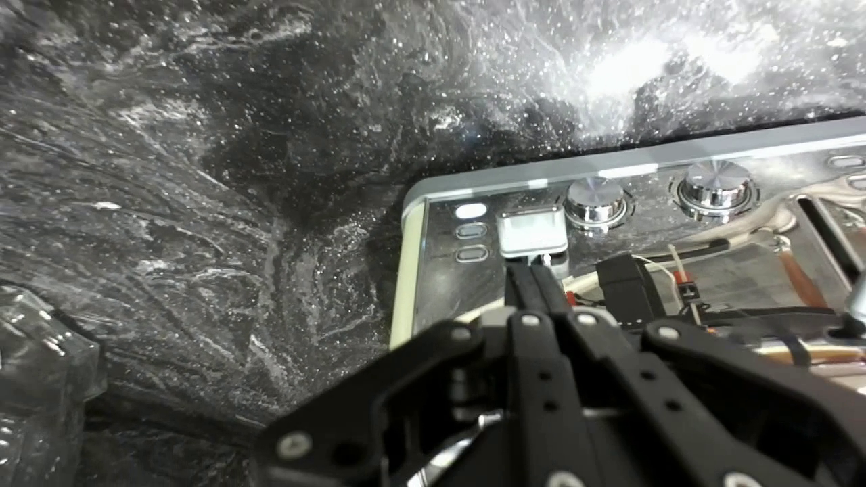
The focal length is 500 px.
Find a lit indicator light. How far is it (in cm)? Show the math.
Position in the image: (471, 211)
Opposite edges: (454, 213), (487, 209)
Size in pixels = sqrt((487 - 454)^2 + (213 - 209)^2) = 33 px
True size: about 1.7 cm
Depth = focal length * true size / size in pixels = 500 * 1.7 / 33 = 25.8 cm
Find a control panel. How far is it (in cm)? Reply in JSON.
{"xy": [440, 291], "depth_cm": 23.5}
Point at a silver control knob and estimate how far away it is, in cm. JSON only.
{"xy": [595, 201], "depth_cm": 24.6}
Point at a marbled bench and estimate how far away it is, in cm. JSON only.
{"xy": [304, 155], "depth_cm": 30.4}
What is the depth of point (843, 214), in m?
0.22
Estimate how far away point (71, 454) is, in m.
0.45
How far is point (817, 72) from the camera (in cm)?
25.7
